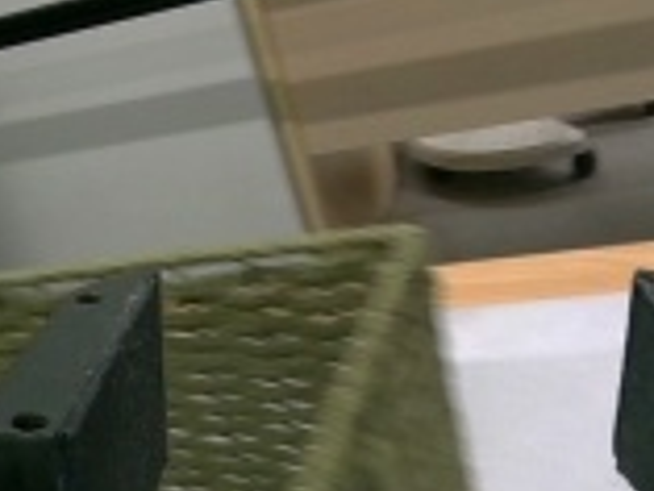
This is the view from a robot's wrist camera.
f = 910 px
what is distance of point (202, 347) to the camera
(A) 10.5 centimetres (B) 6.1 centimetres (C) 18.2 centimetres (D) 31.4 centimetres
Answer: (D)
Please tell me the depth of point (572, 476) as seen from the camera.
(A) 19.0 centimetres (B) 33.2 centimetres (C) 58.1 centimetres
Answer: (B)
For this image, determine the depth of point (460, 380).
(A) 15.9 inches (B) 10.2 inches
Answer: (A)
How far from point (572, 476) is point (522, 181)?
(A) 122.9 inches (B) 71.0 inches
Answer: (B)
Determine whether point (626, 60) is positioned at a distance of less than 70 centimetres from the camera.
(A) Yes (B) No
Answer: (B)
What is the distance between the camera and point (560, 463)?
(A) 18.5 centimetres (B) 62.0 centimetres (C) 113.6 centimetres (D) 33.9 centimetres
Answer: (D)
